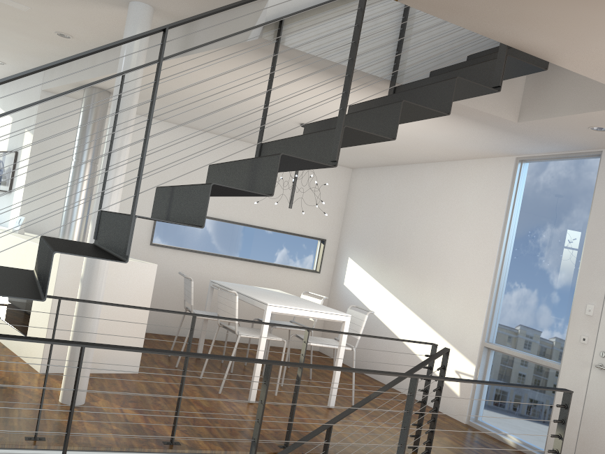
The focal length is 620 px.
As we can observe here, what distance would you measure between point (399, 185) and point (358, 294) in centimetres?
127

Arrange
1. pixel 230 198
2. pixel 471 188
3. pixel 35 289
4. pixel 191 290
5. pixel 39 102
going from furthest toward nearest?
pixel 230 198 > pixel 471 188 > pixel 191 290 > pixel 39 102 > pixel 35 289

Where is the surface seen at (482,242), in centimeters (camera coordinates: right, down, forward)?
(150, 13, 521)

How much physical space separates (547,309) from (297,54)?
264cm

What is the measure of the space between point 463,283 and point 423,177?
1.26 metres

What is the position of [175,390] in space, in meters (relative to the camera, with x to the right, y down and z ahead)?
(-0.91, 1.17, 4.35)

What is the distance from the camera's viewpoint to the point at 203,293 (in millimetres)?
6669

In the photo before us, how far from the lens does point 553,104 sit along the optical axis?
3812mm

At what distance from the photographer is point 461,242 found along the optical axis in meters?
5.43

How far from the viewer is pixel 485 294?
5059 mm

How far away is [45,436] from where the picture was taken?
3017 millimetres

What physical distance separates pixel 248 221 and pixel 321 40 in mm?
3628

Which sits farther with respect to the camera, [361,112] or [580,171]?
[580,171]

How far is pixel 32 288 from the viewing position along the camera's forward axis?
2257 mm

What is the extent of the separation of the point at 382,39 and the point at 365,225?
11.4 feet

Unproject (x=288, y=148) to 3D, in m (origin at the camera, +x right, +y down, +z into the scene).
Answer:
(-0.06, -0.37, 2.92)

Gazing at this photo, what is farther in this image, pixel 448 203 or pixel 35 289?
pixel 448 203

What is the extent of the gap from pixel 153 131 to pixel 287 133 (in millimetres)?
1493

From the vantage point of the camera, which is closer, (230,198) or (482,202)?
(482,202)

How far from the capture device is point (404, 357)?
5836mm

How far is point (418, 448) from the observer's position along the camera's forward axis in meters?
4.03

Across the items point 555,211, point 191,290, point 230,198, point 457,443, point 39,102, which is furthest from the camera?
point 230,198

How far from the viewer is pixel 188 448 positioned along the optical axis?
3222mm
